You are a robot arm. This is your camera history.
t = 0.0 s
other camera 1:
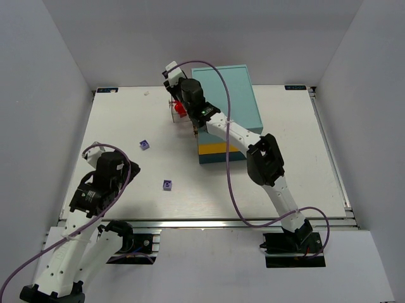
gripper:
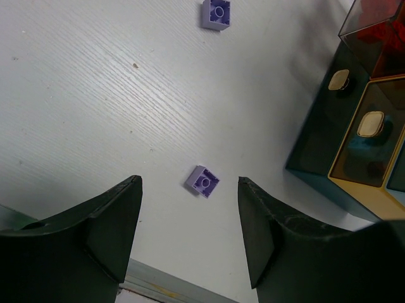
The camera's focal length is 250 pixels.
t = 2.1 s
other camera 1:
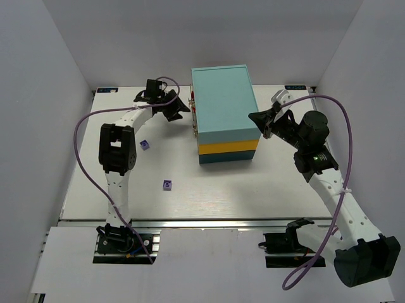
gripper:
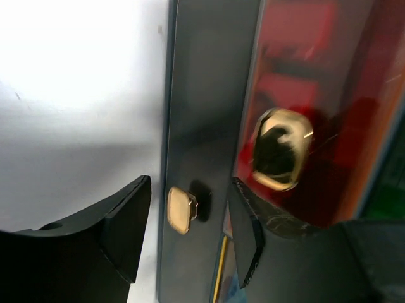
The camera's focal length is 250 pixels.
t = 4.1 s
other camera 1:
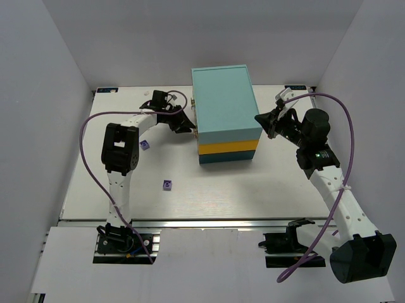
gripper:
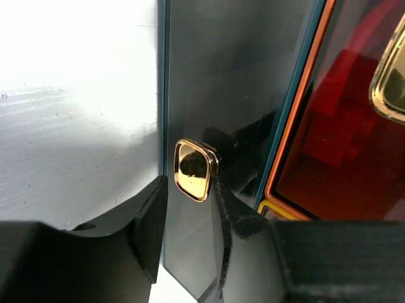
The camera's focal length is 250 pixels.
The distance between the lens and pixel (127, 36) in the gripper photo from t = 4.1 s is 12.5 centimetres.
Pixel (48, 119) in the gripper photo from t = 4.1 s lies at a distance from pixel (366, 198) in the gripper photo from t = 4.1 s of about 14.4 centimetres.
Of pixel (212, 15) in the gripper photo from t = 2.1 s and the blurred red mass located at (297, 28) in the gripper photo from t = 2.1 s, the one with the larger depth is pixel (212, 15) in the gripper photo from t = 2.1 s.
